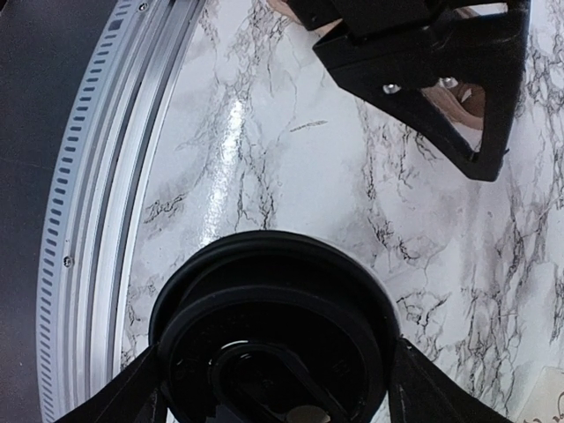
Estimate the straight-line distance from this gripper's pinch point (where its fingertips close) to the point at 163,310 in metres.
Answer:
0.04

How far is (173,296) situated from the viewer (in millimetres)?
96

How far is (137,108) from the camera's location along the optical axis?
0.25 meters

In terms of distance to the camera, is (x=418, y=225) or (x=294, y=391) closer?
(x=294, y=391)

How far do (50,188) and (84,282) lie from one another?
0.352 feet

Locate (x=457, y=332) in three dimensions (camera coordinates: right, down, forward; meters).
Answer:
(0.142, 0.095, 0.193)

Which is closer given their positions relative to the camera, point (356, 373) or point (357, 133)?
point (356, 373)

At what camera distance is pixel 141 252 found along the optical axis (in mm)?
233

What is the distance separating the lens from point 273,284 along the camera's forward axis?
8.3 centimetres

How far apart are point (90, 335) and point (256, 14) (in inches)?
13.37

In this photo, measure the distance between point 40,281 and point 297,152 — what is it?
0.962ft

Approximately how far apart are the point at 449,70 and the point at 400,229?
15.5 cm

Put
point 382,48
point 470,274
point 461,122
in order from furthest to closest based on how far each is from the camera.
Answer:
point 470,274 → point 461,122 → point 382,48

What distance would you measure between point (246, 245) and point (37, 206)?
0.30 m

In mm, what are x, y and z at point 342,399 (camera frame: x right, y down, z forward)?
(22, 63, 86)

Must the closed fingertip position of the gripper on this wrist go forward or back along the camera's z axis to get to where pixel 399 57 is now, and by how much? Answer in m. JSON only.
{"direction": "back", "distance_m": 0.019}

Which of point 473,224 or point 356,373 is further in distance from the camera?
point 473,224

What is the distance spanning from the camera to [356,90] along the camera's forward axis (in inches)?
3.89

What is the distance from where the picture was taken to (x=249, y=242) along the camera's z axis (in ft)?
0.31

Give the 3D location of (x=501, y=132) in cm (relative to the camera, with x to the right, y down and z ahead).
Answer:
(7.6, -2.6, 8.1)

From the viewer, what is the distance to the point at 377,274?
0.679 ft

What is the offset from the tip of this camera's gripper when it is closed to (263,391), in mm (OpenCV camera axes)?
(-5, 8, -6)

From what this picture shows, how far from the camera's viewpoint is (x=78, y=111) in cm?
26.1

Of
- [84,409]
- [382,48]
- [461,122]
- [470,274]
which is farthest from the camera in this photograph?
[470,274]

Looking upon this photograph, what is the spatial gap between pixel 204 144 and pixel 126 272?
0.13 m

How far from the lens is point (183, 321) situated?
84mm

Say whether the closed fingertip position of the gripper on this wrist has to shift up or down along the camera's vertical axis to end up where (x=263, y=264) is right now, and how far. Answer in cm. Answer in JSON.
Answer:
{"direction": "up", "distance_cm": 3.5}
